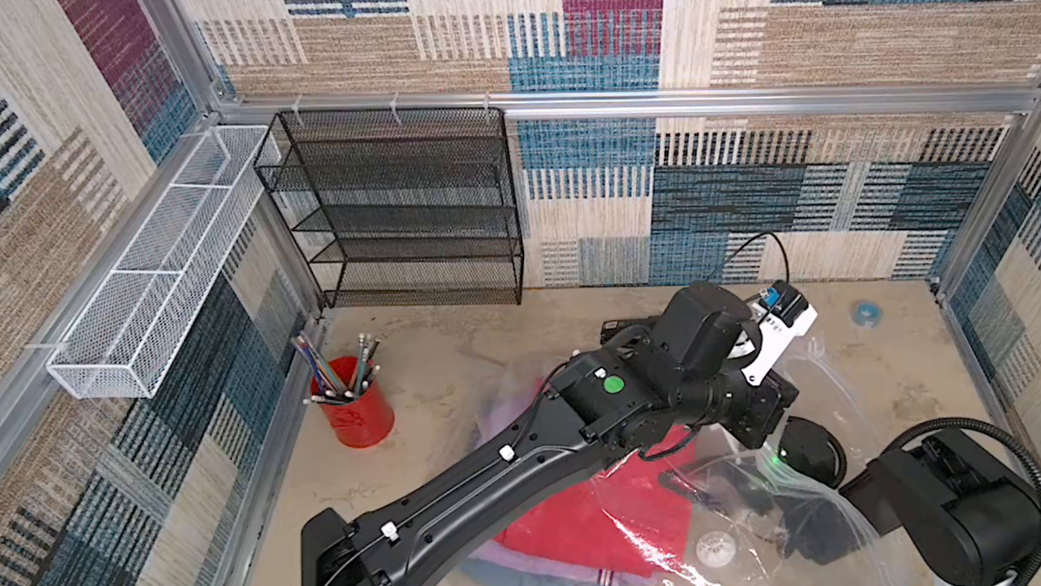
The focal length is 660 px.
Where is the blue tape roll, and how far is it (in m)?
(867, 315), 1.185 m
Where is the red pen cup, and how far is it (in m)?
(365, 422), 0.986 m
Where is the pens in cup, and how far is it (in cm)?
(363, 368), 94.0 cm
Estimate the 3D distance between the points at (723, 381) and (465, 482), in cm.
24.7
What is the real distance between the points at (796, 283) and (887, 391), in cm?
27.4
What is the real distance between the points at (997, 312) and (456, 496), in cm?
102.0
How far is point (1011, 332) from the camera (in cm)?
108.1
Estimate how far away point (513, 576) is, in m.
0.863
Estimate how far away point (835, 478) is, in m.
0.789
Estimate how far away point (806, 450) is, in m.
0.780
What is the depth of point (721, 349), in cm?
52.6
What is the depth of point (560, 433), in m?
0.485
